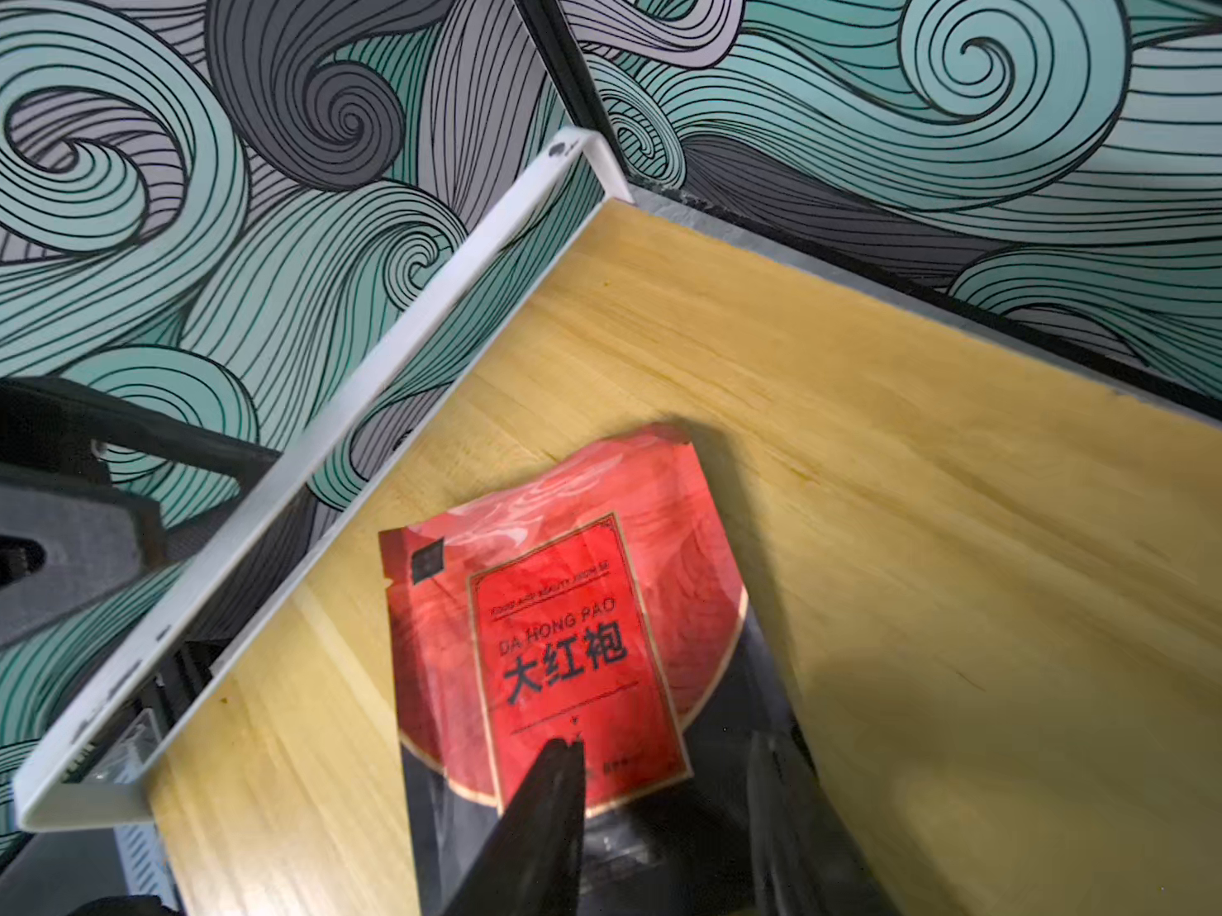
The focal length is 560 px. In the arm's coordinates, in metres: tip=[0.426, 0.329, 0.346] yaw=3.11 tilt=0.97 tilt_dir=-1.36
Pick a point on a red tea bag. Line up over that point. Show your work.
Red tea bag: at (561, 613)
Spot straight below the gripper: (664, 765)
Offset right in the picture ≈ -0.022 m
Offset up in the picture ≈ 0.025 m
Picture right, in the arm's axes = (cos(yaw), sin(yaw)) = (cos(3.11), sin(3.11)) = (-1.000, 0.032)
Picture up, in the arm's axes = (-sin(yaw), cos(yaw)) = (-0.032, -1.000)
Move = offset right × picture right + offset up × picture up = -0.022 × (-1.000, 0.032) + 0.025 × (-0.032, -1.000) = (0.021, -0.026) m
Goal = tip + move = (0.426, 0.329) + (0.021, -0.026) = (0.447, 0.303) m
Distance to move = √(0.021² + (-0.026)²) = 0.033 m
Already lined up (within 0.02 m)? 0.033 ≥ 0.02, so no
